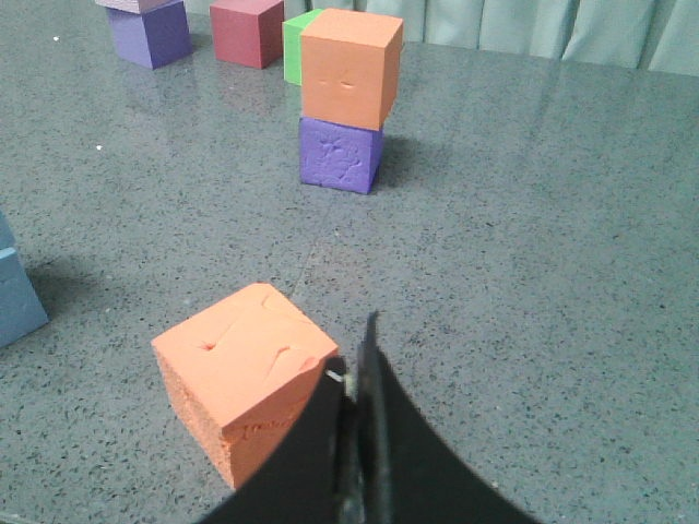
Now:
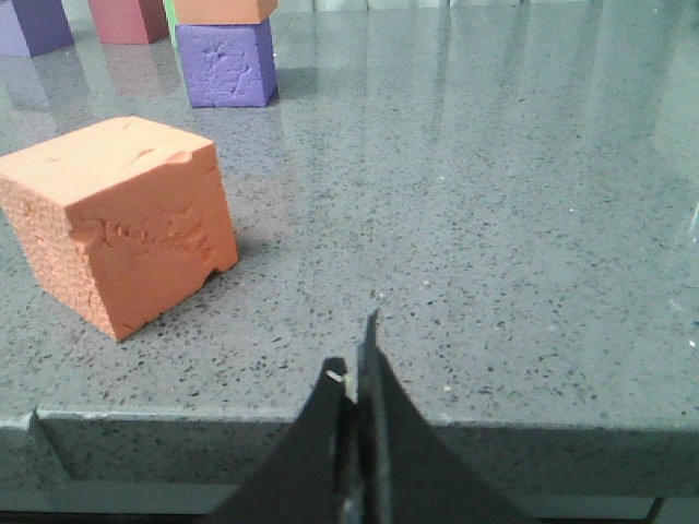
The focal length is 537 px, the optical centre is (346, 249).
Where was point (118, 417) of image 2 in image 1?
out of view
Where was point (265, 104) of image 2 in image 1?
[368, 191]
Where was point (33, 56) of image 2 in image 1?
[155, 68]
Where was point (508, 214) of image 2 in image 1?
[579, 407]
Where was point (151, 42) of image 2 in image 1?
[264, 66]
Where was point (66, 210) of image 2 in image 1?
[222, 428]
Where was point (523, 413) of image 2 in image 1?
out of view
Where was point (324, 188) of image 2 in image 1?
[414, 329]
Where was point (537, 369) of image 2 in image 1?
out of view
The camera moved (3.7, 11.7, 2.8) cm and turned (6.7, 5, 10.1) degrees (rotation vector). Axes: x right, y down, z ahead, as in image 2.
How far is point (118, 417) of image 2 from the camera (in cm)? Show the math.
In image 1: out of view, so can't triangulate
Depth ≈ 17.8 cm
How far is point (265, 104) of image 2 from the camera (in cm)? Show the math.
In image 1: (368, 191)
Lens distortion: small
With the camera's turn undone = (368, 191) rotated by (-6.7, -5, -10.1) degrees = (316, 255)
Disparity in y = 255 - 104 = 151 px
Pixels from centre = 255 - 249 = 6 px
Depth = (focal length · move down - pixels from centre · move ahead) / disparity = (537 · 11.7 - 6 · 2.8) / 151 = (6282.9 - 16.8) / 151 = 6266.1 / 151 = 41.5 cm
